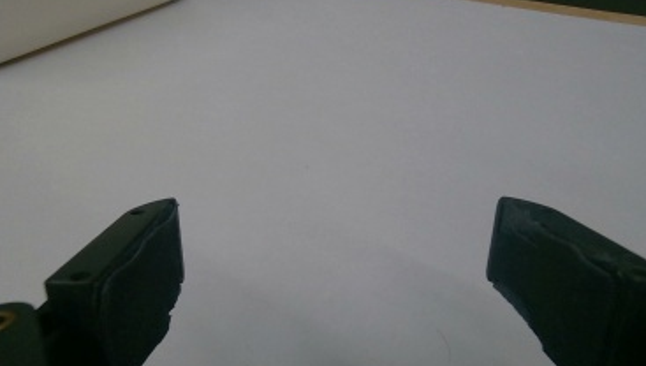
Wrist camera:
The camera sees point (286, 213) at a depth of eighteen centimetres.
Looking through the camera, point (53, 240) is about sixteen centimetres away.
Along the camera's viewing axis, point (275, 278) is fifteen centimetres out.
